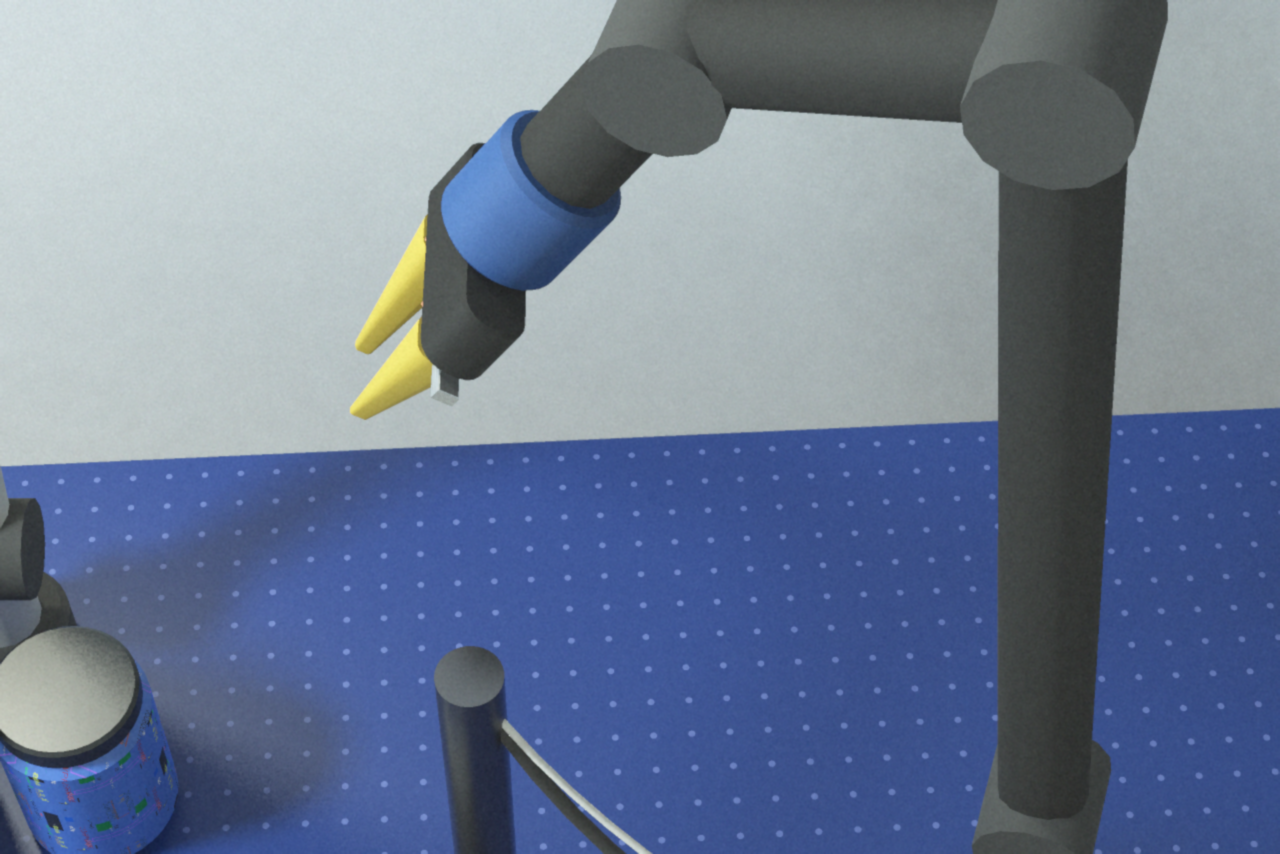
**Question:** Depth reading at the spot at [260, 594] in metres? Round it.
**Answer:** The distance from the camera to the spot at [260, 594] comes out to 1.3 m.

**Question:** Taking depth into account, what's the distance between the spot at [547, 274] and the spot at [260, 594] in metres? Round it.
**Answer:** The direct distance between the spot at [547, 274] and the spot at [260, 594] works out to 0.5 m.

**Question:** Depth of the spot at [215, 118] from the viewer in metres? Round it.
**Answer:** From the viewpoint of this photo, the spot at [215, 118] is 1.6 m away.

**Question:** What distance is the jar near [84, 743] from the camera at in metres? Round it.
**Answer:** The estimated depth of the jar near [84, 743] from the camera is 1.1 m.

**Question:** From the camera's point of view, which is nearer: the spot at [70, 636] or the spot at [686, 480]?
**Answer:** Checking the spot at [70, 636] against the spot at [686, 480], the one with less depth is the spot at [70, 636].

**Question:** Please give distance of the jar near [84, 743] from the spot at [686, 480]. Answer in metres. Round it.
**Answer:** The actual distance between the jar near [84, 743] and the spot at [686, 480] is close to 0.4 m.

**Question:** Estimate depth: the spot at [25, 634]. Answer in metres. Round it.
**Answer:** Measured from the camera, the spot at [25, 634] is 1.3 m away.

